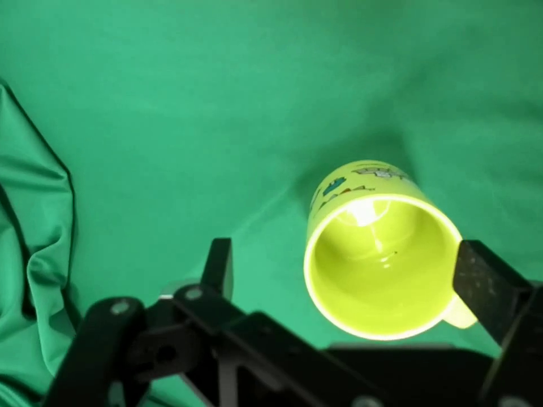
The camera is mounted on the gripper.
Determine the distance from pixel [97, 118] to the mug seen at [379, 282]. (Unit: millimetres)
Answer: 239 mm
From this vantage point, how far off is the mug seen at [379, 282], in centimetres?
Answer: 29 cm
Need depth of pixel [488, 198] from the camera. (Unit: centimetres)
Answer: 30 cm
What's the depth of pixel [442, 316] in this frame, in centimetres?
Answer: 22 cm
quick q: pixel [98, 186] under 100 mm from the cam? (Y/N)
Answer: N
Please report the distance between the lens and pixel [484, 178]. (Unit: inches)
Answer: 12 in
